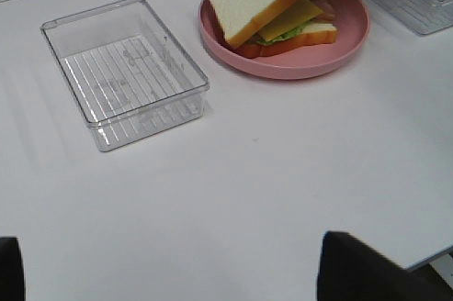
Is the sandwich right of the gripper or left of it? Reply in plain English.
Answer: Right, no doubt.
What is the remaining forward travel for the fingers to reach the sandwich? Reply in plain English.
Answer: I'd say 42.2 cm.
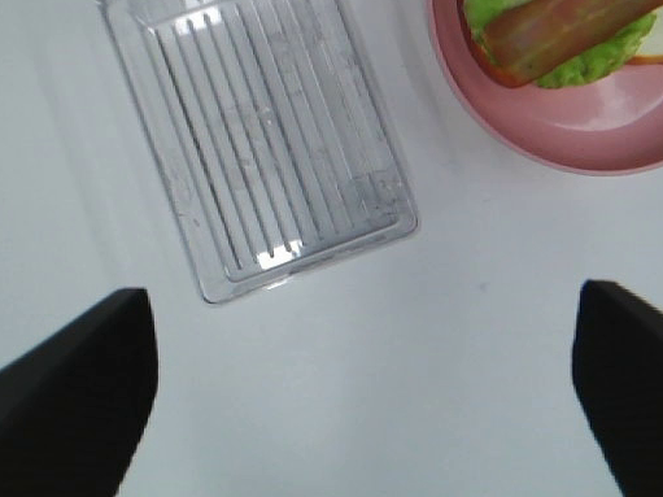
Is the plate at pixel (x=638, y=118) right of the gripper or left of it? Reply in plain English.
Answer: Right, no doubt.
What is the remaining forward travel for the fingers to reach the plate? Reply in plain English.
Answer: I'd say 29.2 cm.
